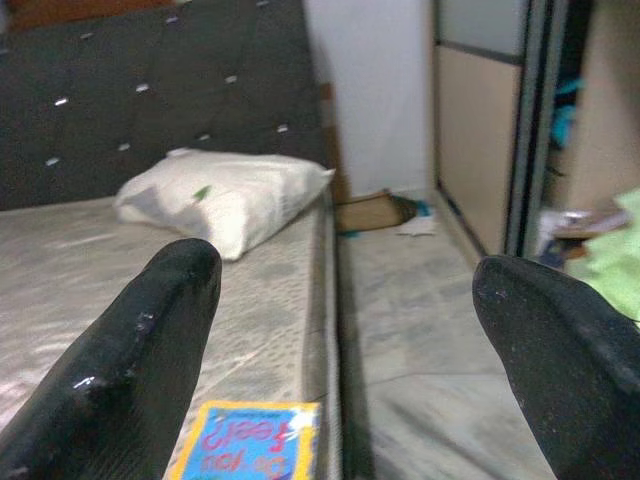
**Question:** the spot at column 145, row 236 vs the colourful book @ column 251, row 440, which is further away
Reply in plain English.
**Answer:** It's the spot at column 145, row 236.

**Question:** Distance from the spot at column 178, row 185 to the colourful book @ column 251, row 440? A rough figure will do. Reply in plain English.
**Answer:** Best guess: 71 centimetres.

**Question:** distance camera the spot at column 377, row 404
A rough figure will do. Reply in plain English.
**Answer:** Close to 99 centimetres.

**Question:** Estimate the real-world distance between the spot at column 280, row 277 and the spot at column 145, row 236. A rough figure will do. Reply in plain English.
**Answer:** They're about 50 centimetres apart.

**Question:** Between the spot at column 280, row 277 and the spot at column 150, row 264, which is nearer the lens? Reply in plain English.
**Answer:** It looks like the spot at column 150, row 264 is nearer.

**Question:** Estimate depth: the spot at column 178, row 185. A rough figure will do. Reply in plain English.
**Answer:** It's 103 centimetres away.

**Question:** What's the spatial distance between the spot at column 150, row 264 and the spot at column 577, row 415? A rough figure will do. Reply in plain English.
**Answer:** Somewhere around 8 centimetres.

